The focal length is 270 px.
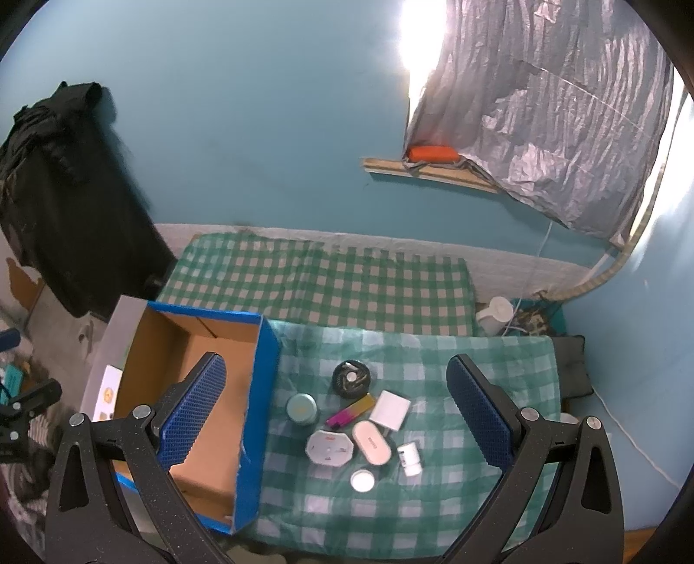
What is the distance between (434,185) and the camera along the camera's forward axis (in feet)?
2.384

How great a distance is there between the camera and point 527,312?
3.520 feet

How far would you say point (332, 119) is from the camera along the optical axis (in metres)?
0.616

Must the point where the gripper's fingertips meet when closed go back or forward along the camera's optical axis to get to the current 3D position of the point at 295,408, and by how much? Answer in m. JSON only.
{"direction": "forward", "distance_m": 0.195}

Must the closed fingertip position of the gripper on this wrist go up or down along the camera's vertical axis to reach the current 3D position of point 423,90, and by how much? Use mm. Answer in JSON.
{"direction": "up", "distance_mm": 505}

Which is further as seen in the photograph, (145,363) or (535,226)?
(535,226)

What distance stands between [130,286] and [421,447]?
1269 mm

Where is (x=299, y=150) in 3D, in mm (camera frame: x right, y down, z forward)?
(-106, -378, 708)

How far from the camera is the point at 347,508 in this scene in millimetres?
284

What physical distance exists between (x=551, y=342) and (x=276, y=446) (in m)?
0.539

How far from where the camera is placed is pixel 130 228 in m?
0.915

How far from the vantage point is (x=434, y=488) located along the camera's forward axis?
11.47 inches

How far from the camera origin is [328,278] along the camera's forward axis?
35.91 inches

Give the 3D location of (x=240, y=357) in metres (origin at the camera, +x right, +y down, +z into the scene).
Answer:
(-0.165, 0.132, 0.426)

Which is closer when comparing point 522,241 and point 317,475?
point 317,475

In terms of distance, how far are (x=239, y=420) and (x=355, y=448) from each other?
0.609 ft

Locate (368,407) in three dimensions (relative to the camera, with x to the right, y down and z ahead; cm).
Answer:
(4.9, 19.1, 37.0)

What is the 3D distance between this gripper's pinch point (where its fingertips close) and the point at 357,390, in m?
0.275

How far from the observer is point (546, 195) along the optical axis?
1.894 feet

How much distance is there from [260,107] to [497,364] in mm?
819

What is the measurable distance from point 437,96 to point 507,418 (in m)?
0.736

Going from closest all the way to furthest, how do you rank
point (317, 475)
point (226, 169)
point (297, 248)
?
point (317, 475), point (226, 169), point (297, 248)

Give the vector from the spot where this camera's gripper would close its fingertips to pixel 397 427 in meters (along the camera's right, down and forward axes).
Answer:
(0.087, 0.173, 0.206)

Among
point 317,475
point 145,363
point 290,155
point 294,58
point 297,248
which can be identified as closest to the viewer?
point 317,475

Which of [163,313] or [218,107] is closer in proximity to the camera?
[163,313]

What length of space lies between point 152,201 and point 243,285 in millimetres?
599

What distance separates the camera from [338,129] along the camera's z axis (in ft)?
2.091
